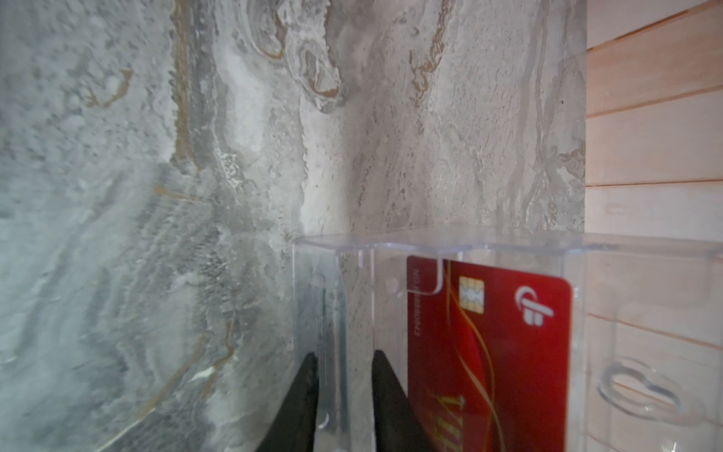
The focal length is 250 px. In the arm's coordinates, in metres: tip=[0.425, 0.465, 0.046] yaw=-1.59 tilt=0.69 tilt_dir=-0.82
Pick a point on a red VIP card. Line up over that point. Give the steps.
Red VIP card: at (489, 352)
Going straight down, the gripper lands at: (321, 340)
Error right in the image ≈ 0.034 m
Error up in the image ≈ 0.011 m (measured parallel to the ground, though from here the point appears below the landing spot)
Image right, in the arm's axes = (cos(yaw), sin(yaw)) = (cos(-1.59), sin(-1.59)) = (-0.019, -1.000)
Image up, in the arm's axes = (-sin(yaw), cos(yaw)) = (1.000, -0.019)
Move = error right · image right + error up · image up = 0.034 · (-0.019, -1.000) + 0.011 · (1.000, -0.019) = (0.010, -0.034) m
New position = tip + move = (0.425, 0.465) + (0.010, -0.034) = (0.435, 0.431) m
Distance to move = √(0.010² + (-0.034)²) = 0.035 m
Lined up before moving (within 0.02 m)? 0.035 ≥ 0.02, so no
